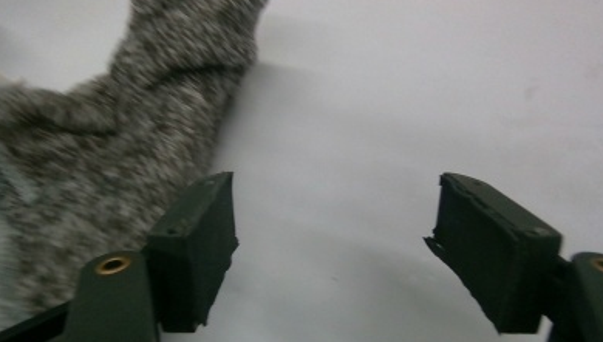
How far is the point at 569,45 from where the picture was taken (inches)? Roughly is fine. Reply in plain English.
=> It's roughly 7 inches from the lens.
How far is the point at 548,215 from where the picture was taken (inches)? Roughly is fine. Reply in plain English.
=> It's roughly 5 inches from the lens.
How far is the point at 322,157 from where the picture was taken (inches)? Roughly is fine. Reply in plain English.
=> It's roughly 6 inches from the lens.
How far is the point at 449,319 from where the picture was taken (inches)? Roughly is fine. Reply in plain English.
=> It's roughly 5 inches from the lens.
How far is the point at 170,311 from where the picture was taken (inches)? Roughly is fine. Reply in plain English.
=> It's roughly 3 inches from the lens.
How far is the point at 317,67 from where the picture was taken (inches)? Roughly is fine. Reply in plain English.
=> It's roughly 8 inches from the lens.
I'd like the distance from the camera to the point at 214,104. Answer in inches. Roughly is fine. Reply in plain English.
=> The depth is 6 inches.
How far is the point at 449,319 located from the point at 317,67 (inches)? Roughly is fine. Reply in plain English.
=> The distance is about 6 inches.
